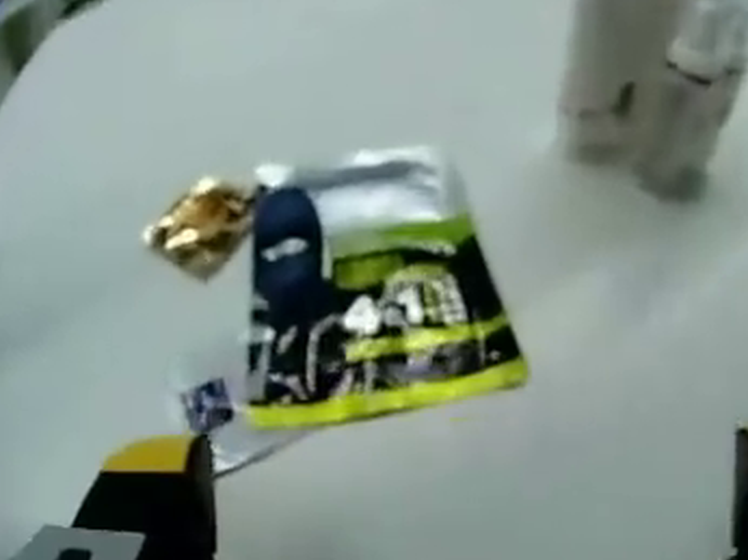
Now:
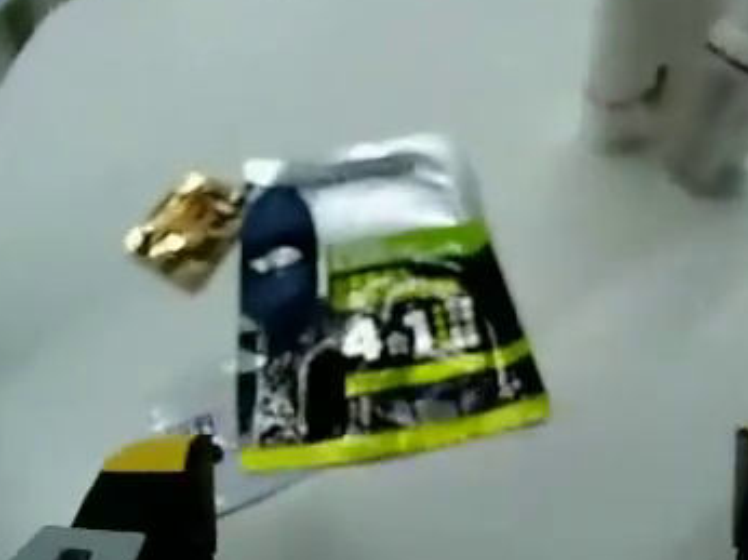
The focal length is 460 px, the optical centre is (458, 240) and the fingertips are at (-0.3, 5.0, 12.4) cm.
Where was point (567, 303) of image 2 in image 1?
[544, 287]
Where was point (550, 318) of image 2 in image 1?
[527, 298]
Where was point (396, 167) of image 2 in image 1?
[392, 172]
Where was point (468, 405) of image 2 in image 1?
[455, 368]
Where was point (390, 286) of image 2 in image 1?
[386, 270]
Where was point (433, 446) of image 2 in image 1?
[425, 404]
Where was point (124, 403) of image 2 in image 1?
[138, 376]
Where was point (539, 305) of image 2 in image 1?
[518, 287]
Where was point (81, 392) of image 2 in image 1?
[95, 367]
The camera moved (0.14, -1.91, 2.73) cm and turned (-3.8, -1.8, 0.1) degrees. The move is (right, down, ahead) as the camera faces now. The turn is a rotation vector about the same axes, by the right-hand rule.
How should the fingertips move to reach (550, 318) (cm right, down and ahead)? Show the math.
Match in image 1: (527, 298)
Lens distortion: small
Without the rotation = (527, 298) rotated by (3.8, 1.8, -0.1) degrees = (541, 267)
Parallax in y = 267 - 318 = -51 px
Pixels from centre = 267 - 240 = 27 px
Depth = (focal length * move down - pixels from centre * move ahead) / parallax = (460 * (-1.91) - 27 * 2.73) / (-51) = (-878.6 - 73.71) / (-51) = -952.31 / (-51) = 18.7 cm
Right of the camera = (x - centre x) * depth / focal length = (550 - 458) * 18.7 / 460 = 3.7 cm
Down from the camera = (y - centre y) * depth / focal length = (318 - 240) * 18.7 / 460 = 3.2 cm
From the fingertips = (right, down, depth) - fingertips = (3.7, 3.2, 18.7) - (-0.3, 5.0, 12.4) = (4.0, -1.8, 6.3) cm
Would the fingertips close on that exact spot? no
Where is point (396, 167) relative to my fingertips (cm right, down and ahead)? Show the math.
Match in image 1: (392, 172)
Lens distortion: small
Without the rotation = (392, 172) rotated by (3.8, 1.8, -0.1) degrees = (406, 141)
Parallax in y = 141 - 167 = -26 px
Pixels from centre = 141 - 240 = -99 px
Depth = (focal length * move down - pixels from centre * move ahead) / parallax = (460 * (-1.91) - (-99) * 2.73) / (-26) = (-878.6 - (-270.27)) / (-26) = -608.33 / (-26) = 23.4 cm
Right of the camera = (x - centre x) * depth / focal length = (396 - 458) * 23.4 / 460 = -3.2 cm
Down from the camera = (y - centre y) * depth / focal length = (167 - 240) * 23.4 / 460 = -3.7 cm
From the fingertips = (right, down, depth) - fingertips = (-3.2, -3.7, 23.4) - (-0.3, 5.0, 12.4) = (-2.9, -8.7, 11.0) cm
Would the fingertips close on that exact spot? no
